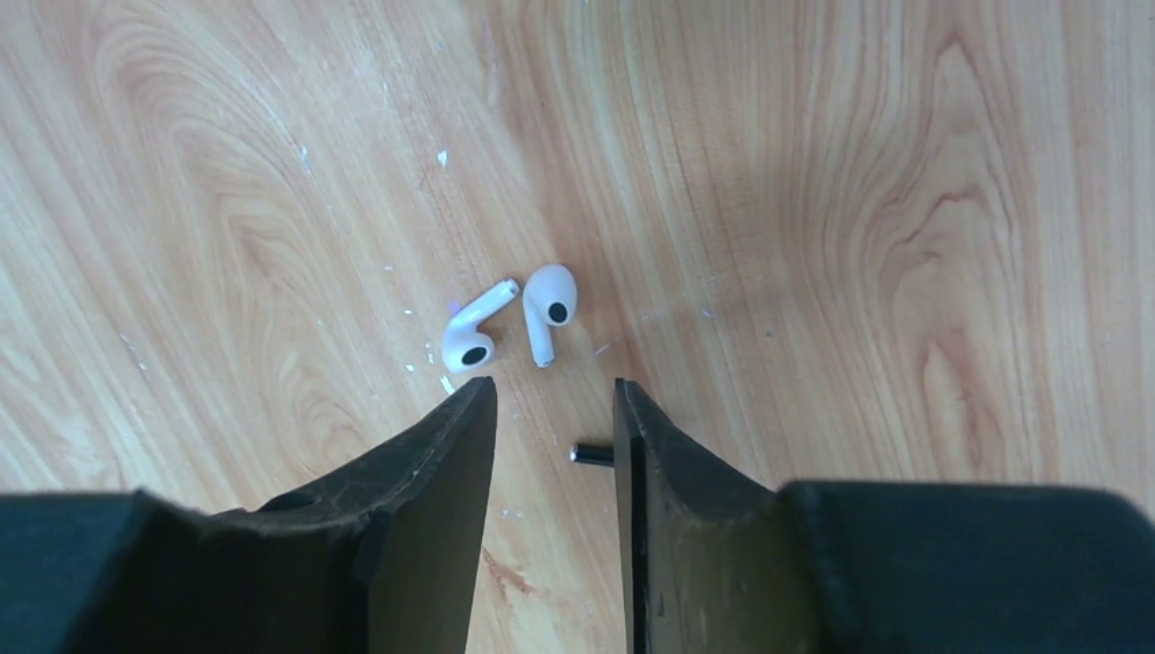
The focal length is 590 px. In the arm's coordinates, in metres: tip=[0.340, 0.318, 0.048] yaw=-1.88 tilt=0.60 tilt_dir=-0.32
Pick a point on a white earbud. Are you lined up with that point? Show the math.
White earbud: pixel (467, 346)
Going straight down, the gripper lands at: (552, 353)
Offset right in the picture ≈ -0.026 m
Offset up in the picture ≈ 0.003 m
Picture right, in the arm's axes = (cos(yaw), sin(yaw)) = (cos(-1.88), sin(-1.88)) = (-0.304, -0.953)
Picture up, in the arm's axes = (-sin(yaw), cos(yaw)) = (0.953, -0.304)
Move = offset right · picture right + offset up · picture up = -0.026 · (-0.304, -0.953) + 0.003 · (0.953, -0.304) = (0.011, 0.024) m
New position = tip + move = (0.340, 0.318) + (0.011, 0.024) = (0.351, 0.342) m
Length of the move = √(0.011² + 0.024²) = 0.026 m
Lined up (within 0.02 m)? 0.026 ≥ 0.02, so no
